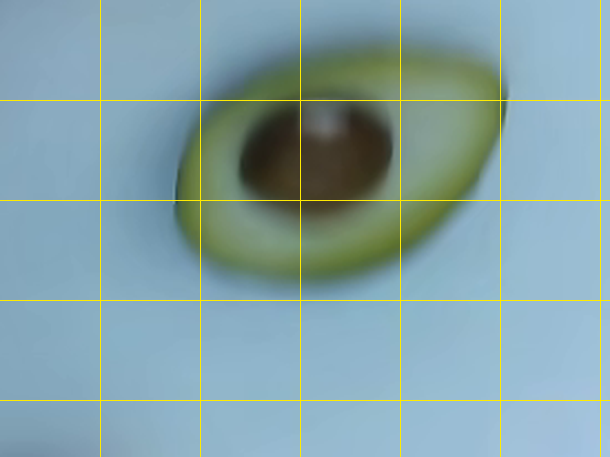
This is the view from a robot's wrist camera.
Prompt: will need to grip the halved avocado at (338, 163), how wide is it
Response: roughly 0.080 metres

